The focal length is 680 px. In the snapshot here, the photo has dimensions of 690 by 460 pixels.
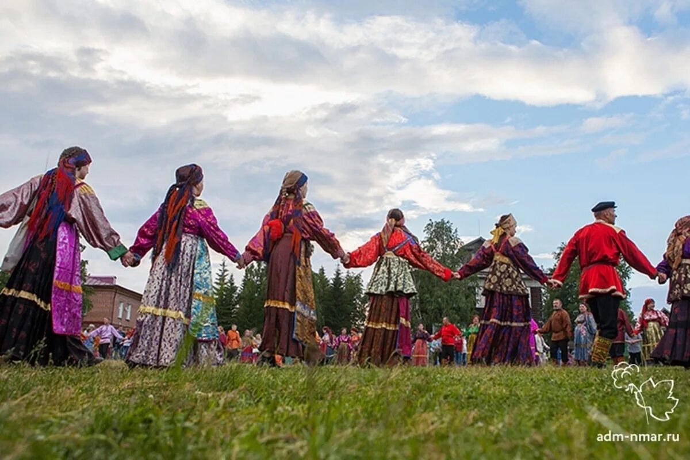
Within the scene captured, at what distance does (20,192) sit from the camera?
740cm

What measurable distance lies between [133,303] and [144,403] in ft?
255

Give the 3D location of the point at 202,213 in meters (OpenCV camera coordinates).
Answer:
(-1.67, -0.19, 7.98)

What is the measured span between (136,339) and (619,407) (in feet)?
17.7

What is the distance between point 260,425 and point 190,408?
50cm

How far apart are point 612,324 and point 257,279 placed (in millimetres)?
51466

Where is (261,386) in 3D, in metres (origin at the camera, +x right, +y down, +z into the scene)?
(-0.49, 0.92, 4.02)

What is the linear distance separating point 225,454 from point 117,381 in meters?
2.77

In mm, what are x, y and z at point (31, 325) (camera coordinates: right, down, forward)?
(-3210, 976, 6988)

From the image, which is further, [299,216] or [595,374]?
[299,216]

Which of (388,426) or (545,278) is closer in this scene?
(388,426)

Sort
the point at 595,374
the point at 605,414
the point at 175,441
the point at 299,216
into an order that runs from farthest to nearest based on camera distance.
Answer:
1. the point at 299,216
2. the point at 595,374
3. the point at 605,414
4. the point at 175,441

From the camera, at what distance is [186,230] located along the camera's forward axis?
7.90 m

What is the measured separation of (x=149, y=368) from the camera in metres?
6.83

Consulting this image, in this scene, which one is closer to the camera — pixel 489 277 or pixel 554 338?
pixel 489 277

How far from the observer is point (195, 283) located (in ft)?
25.4

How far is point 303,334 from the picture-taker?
8383 millimetres

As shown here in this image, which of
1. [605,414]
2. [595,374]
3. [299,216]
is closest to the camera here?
[605,414]

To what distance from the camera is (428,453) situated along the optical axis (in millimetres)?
2109

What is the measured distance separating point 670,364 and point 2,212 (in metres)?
7.99

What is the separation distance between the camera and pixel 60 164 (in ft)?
25.1

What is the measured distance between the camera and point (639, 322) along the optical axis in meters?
17.1

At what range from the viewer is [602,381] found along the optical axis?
494cm
